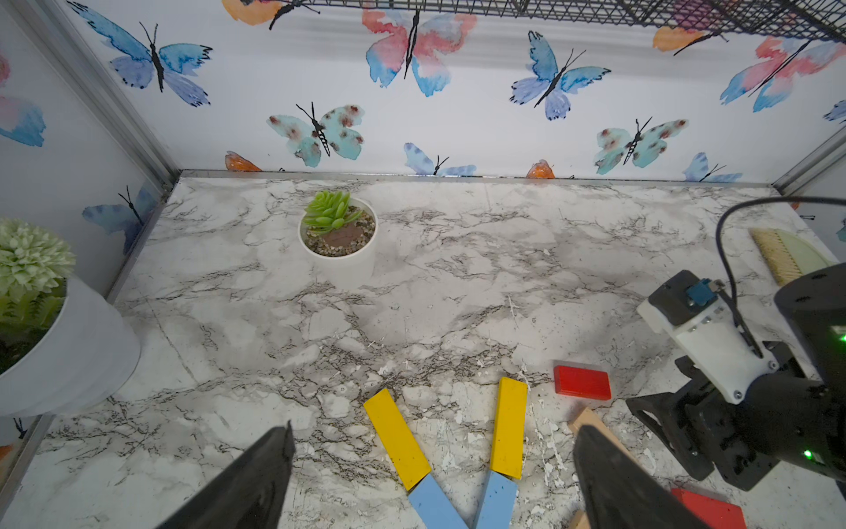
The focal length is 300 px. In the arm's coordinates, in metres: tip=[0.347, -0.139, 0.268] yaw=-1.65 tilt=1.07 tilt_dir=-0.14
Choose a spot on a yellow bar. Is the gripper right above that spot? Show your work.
Yellow bar: pixel (406, 456)
Spot straight below the gripper: (400, 470)
Offset right in the picture ≈ 0.006 m
Offset up in the picture ≈ 0.011 m
Picture right, in the arm's axes = (cos(yaw), sin(yaw)) = (cos(-1.65), sin(-1.65)) = (-0.079, -0.997)
Picture up, in the arm's axes = (-sin(yaw), cos(yaw)) = (0.997, -0.079)
Move = offset right × picture right + offset up × picture up = 0.006 × (-0.079, -0.997) + 0.011 × (0.997, -0.079) = (0.010, -0.007) m
New position = tip + move = (0.347, -0.139) + (0.010, -0.007) = (0.357, -0.146) m
Distance to move = √(0.010² + (-0.007)²) = 0.012 m
Lined up (within 0.02 m)? 0.012 < 0.02, so yes
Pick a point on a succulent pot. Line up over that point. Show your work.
Succulent pot: pixel (348, 270)
Spot straight below the gripper: (400, 470)
Offset right in the picture ≈ -0.074 m
Offset up in the picture ≈ 0.190 m
Picture right, in the arm's axes = (cos(yaw), sin(yaw)) = (cos(-1.65), sin(-1.65)) = (-0.079, -0.997)
Picture up, in the arm's axes = (-sin(yaw), cos(yaw)) = (0.997, -0.079)
Move = offset right × picture right + offset up × picture up = -0.074 × (-0.079, -0.997) + 0.190 × (0.997, -0.079) = (0.195, 0.059) m
New position = tip + move = (0.347, -0.139) + (0.195, 0.059) = (0.542, -0.080) m
Distance to move = √(0.195² + 0.059²) = 0.204 m
Lined up before moving (within 0.02 m)? 0.204 ≥ 0.02, so no
